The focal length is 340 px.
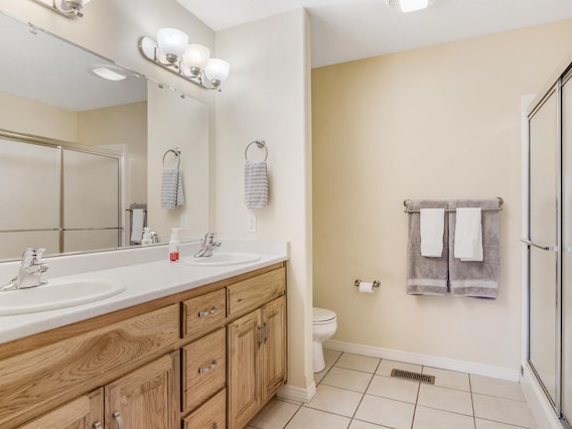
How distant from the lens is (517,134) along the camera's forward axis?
2.40m

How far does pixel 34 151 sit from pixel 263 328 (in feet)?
4.47

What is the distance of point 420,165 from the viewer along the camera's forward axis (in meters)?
2.65

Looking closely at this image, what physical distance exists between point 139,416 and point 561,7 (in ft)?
10.3

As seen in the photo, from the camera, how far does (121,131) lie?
5.70 ft

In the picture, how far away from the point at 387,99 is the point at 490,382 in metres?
2.21

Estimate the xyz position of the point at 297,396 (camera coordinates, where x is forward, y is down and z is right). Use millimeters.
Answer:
(2121, 1141, 71)

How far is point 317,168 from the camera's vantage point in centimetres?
298

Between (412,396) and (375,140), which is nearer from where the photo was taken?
(412,396)

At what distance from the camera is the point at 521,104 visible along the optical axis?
7.80 ft

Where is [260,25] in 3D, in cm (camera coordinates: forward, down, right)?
(226, -127, -17)

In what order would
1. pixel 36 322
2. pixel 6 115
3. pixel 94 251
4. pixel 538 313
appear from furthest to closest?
pixel 538 313, pixel 94 251, pixel 6 115, pixel 36 322

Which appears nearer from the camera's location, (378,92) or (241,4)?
(241,4)

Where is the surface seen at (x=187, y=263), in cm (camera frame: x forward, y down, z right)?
(181, 26, -53)

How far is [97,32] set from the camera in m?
1.60

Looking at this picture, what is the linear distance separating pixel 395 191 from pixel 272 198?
109 centimetres

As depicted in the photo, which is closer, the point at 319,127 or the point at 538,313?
the point at 538,313

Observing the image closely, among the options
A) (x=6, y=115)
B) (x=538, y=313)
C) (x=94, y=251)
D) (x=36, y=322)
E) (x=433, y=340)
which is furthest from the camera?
(x=433, y=340)

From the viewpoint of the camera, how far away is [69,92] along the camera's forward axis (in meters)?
1.51

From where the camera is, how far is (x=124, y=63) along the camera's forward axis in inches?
69.1

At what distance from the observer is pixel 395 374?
2.48 metres

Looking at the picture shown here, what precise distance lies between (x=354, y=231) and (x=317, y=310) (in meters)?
0.73

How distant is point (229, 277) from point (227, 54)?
5.43 ft
